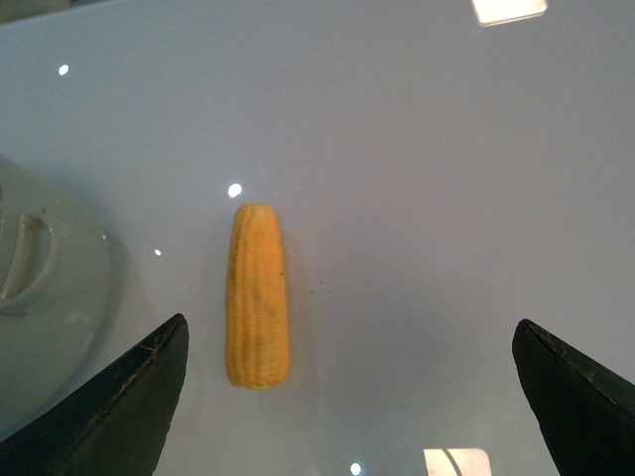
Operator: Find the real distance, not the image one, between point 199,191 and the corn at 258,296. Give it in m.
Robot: about 0.163 meters
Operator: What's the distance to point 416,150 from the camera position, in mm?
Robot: about 394 millimeters
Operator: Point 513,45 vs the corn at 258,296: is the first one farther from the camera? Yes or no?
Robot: yes
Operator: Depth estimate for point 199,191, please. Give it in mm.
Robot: about 414 millimeters
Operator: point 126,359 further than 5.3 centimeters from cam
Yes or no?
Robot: yes
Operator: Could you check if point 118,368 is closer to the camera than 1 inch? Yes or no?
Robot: no
